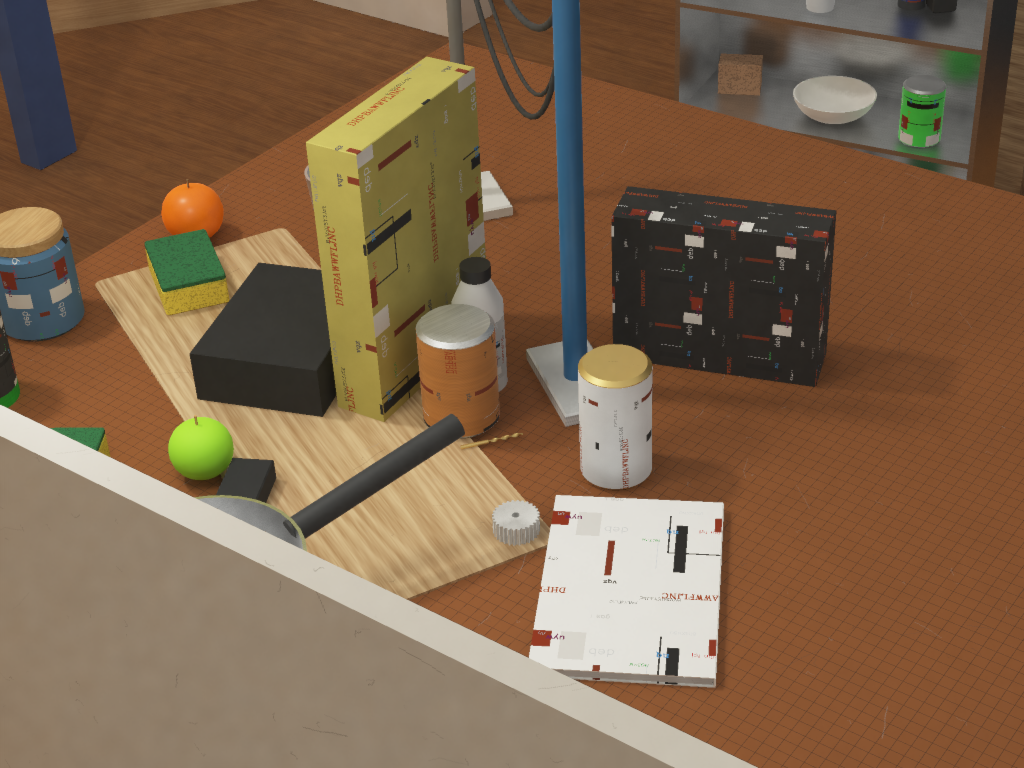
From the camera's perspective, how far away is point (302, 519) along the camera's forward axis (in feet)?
4.799

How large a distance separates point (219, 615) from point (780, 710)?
59.3cm

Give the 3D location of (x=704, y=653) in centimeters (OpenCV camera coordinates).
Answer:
(15.5, 21.7, 143.5)

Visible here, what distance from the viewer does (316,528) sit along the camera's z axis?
146.9 cm

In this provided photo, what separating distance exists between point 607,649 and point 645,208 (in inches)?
18.57

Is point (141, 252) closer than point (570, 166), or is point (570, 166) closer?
point (570, 166)

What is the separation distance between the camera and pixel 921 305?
1.856 meters

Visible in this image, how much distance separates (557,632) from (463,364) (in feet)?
0.978

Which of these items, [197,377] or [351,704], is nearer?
[351,704]

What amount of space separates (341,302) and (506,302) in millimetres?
277

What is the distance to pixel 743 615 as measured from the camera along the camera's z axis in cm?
148.5

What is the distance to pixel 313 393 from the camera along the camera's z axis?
172.0 centimetres

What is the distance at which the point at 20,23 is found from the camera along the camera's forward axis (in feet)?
12.994

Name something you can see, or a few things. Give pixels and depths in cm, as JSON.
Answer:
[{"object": "box", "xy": [269, 345], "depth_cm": 174.0}]

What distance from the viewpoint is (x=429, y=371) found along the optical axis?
1.659 meters

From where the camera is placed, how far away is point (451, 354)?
1.636m

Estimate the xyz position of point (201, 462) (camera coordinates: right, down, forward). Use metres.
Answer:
(-0.284, 0.072, 1.629)

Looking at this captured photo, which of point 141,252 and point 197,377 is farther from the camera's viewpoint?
point 141,252
